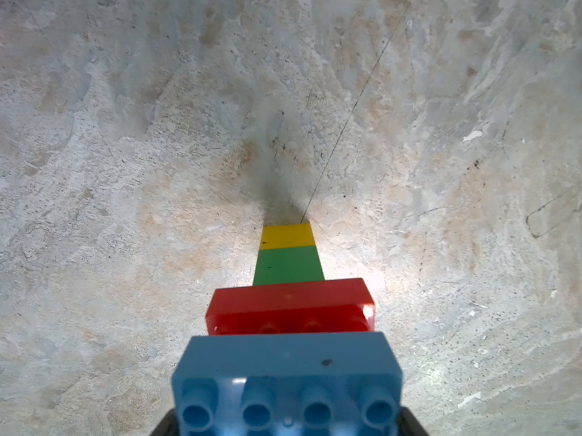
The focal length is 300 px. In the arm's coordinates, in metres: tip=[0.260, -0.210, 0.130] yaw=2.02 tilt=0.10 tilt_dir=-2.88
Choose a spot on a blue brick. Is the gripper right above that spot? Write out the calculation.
Blue brick: pixel (285, 383)
Where the gripper would land: (289, 419)
Offset right in the image ≈ -0.001 m
Offset up in the image ≈ 0.021 m
Image right, in the arm's axes = (cos(yaw), sin(yaw)) = (cos(2.02), sin(2.02)) = (-0.434, 0.901)
Image up, in the arm's axes = (-sin(yaw), cos(yaw)) = (-0.901, -0.434)
Move = offset right × image right + offset up × image up = -0.001 × (-0.434, 0.901) + 0.021 × (-0.901, -0.434) = (-0.018, -0.010) m
Target = tip + move = (0.260, -0.210) + (-0.018, -0.010) = (0.242, -0.220) m
Length of the move = √((-0.018)² + (-0.010)²) = 0.021 m
Lined up (within 0.02 m)? 0.021 ≥ 0.02, so no
